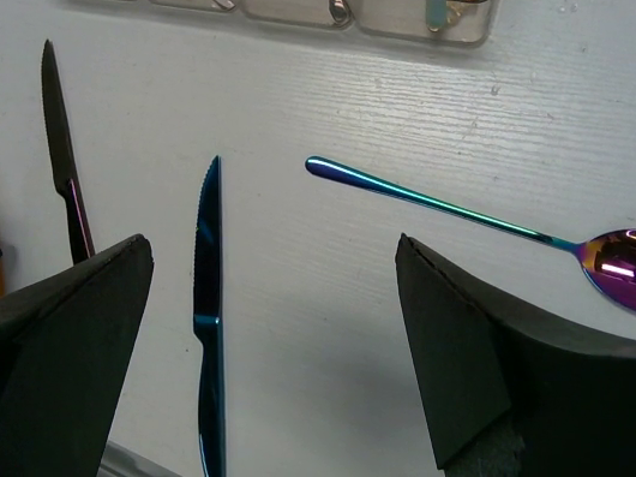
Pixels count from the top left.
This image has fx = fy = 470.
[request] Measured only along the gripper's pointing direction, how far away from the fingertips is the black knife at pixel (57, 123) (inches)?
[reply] 7.2 inches
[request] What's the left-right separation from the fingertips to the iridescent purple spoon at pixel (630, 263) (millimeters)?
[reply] 163 millimeters to the right
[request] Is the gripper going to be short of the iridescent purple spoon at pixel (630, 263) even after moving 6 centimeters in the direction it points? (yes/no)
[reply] no
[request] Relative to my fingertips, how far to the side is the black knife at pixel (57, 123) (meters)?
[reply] 0.173 meters to the left
